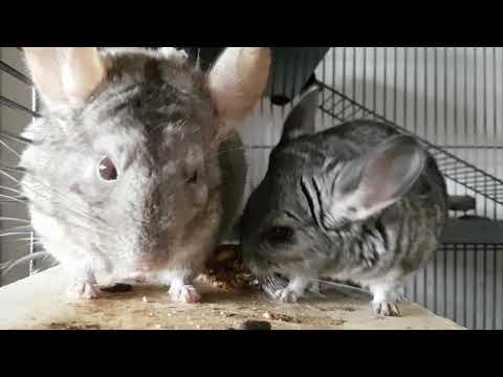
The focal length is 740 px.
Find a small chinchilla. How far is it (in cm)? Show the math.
Location: (137, 160)
Edge pixels: (79, 298), (181, 51)
Apparent size = √((181 − 79)² + (298 − 51)²) = 267 px
True size ≈ 14.5 cm
Distance from the camera = focal length × true size / apparent size = 740 × 14.5 / 267 = 40.2 cm
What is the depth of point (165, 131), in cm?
38.6
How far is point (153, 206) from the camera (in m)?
0.370
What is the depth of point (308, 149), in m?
0.475
